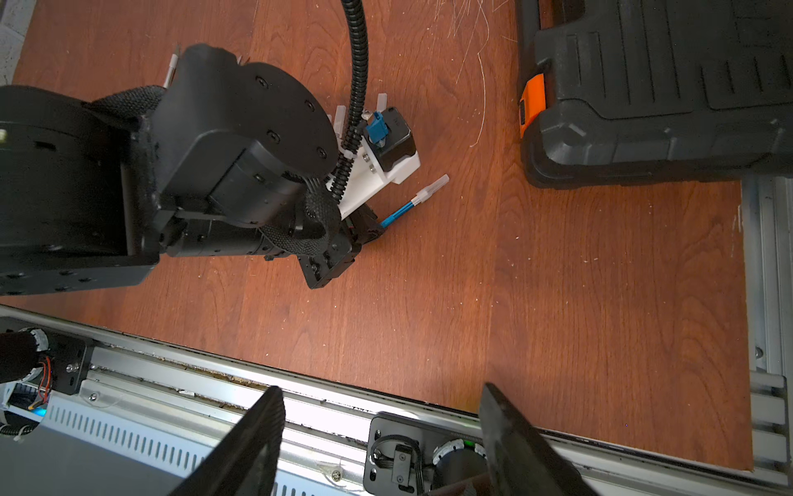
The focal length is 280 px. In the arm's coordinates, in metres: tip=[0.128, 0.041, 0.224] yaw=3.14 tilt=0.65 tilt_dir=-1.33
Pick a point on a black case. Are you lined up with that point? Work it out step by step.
Black case: pixel (670, 91)
Spot straight below the gripper: (419, 327)
Error right in the picture ≈ 0.206 m
Error up in the picture ≈ 0.184 m
Picture right, in the arm's axes = (cos(yaw), sin(yaw)) = (cos(3.14), sin(3.14)) = (-1.000, 0.002)
Picture up, in the arm's axes = (-sin(yaw), cos(yaw)) = (-0.002, -1.000)
Move = error right * picture right + error up * picture up = 0.206 * (-1.000, 0.002) + 0.184 * (-0.002, -1.000) = (-0.206, -0.184) m
New position = tip + move = (0.128, 0.041) + (-0.206, -0.184) = (-0.078, -0.143) m
Distance to move = sqrt((-0.206)^2 + (-0.184)^2) = 0.276 m
Lined up (within 0.02 m)? 0.276 >= 0.02, so no
